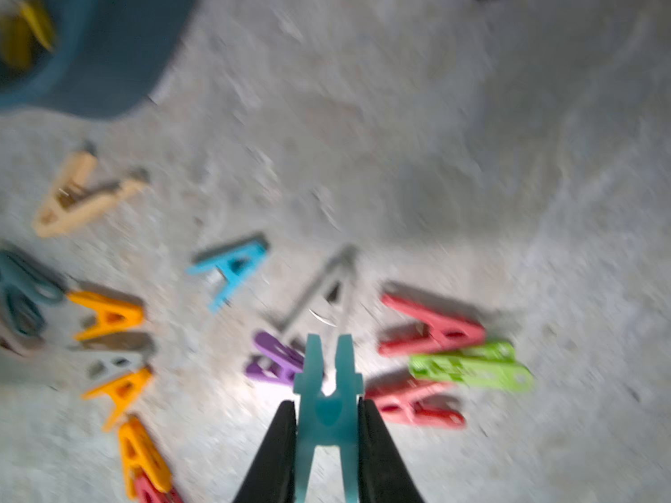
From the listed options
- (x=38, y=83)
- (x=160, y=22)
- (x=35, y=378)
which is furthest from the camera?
(x=35, y=378)

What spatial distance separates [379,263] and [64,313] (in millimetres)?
210

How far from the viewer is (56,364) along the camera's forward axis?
197 millimetres

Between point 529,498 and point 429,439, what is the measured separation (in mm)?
64

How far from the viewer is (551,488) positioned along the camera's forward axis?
0.184 m

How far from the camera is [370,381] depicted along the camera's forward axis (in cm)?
18.4

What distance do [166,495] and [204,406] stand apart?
0.066 metres

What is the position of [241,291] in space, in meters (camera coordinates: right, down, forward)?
(-0.058, 0.023, 0.183)

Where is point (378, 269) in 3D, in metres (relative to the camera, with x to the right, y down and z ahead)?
(0.024, 0.009, 0.176)

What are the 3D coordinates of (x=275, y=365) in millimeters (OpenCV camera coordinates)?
(-36, 64, 181)

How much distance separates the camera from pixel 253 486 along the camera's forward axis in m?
0.063

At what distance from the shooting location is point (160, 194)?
0.587 ft

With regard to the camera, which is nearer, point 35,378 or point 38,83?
point 38,83

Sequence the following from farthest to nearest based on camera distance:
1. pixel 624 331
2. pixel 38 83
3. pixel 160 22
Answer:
1. pixel 624 331
2. pixel 160 22
3. pixel 38 83

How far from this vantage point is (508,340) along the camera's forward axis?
176mm

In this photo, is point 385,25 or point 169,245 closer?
point 385,25

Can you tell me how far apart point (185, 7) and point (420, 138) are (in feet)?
0.468

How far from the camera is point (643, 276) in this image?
0.167m

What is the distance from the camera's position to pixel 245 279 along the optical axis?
7.15 inches

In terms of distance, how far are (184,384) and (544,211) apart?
23.3 centimetres

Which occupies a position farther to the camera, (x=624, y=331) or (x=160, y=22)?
(x=624, y=331)

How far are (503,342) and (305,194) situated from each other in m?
0.135

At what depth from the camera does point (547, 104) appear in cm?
16.1
